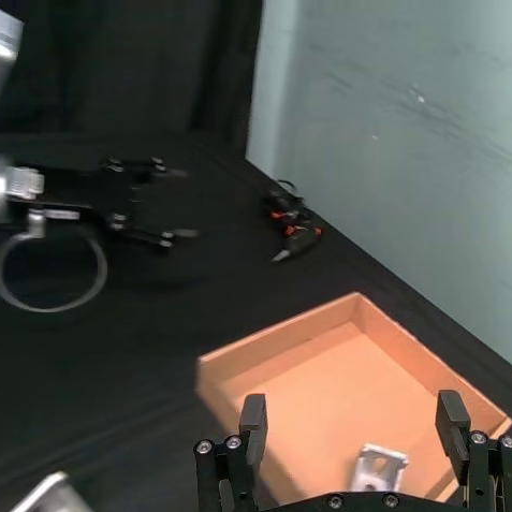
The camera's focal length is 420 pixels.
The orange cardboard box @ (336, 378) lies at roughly 16 inches from the camera.
